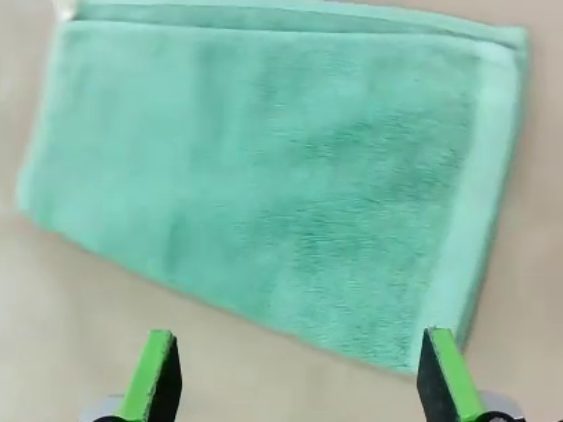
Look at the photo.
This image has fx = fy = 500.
So how far away from us is the spot at [215, 382] in this picture, in mm? Answer: 311 millimeters
the depth at the towel at [280, 162], in mm? Answer: 276 millimeters
Need the closer of the spot at [148, 399] and the spot at [526, 273] to the camera. Answer: the spot at [148, 399]
How far apart, point to point, are the spot at [186, 193] and the towel at [280, 162], in mm? Answer: 70 millimeters
Please report the distance between the lens and the spot at [261, 146]. In mm, please. Answer: 281 millimeters
